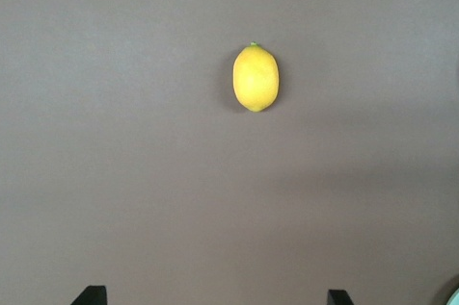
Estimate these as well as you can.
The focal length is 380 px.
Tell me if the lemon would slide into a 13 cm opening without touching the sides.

Yes.

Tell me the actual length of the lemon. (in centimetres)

9.1 cm.

